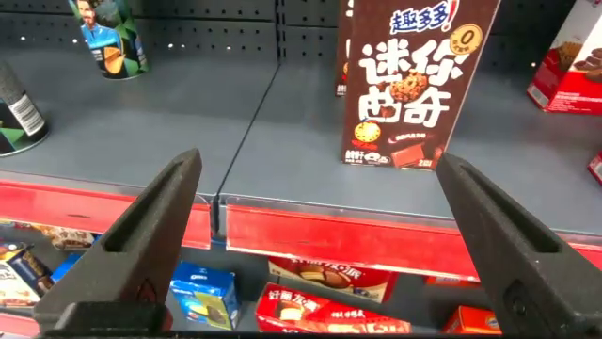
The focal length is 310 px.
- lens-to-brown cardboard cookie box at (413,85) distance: 23.2cm
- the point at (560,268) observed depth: 7.1cm
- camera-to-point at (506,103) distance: 37.5cm
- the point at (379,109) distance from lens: 24.8cm
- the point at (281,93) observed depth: 39.9cm
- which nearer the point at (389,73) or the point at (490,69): the point at (389,73)
